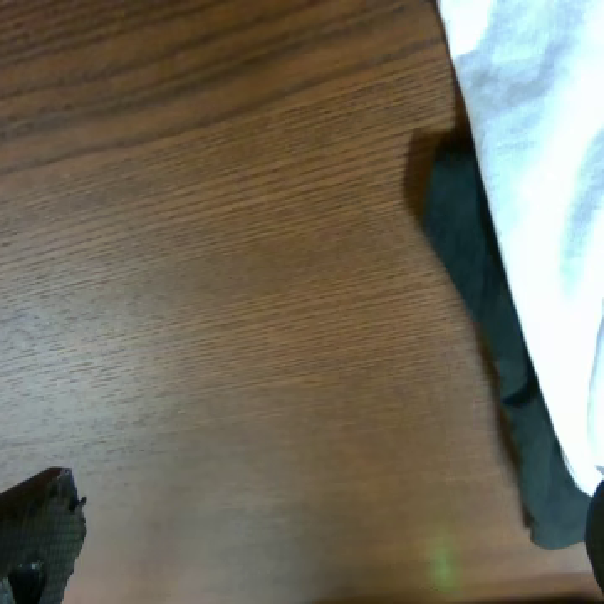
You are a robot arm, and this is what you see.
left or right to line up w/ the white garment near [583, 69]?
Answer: Right
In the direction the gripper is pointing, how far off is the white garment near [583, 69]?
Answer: 8.2 centimeters
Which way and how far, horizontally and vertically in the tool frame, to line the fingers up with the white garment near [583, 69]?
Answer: Right: 6.5 centimeters, up: 6.7 centimeters
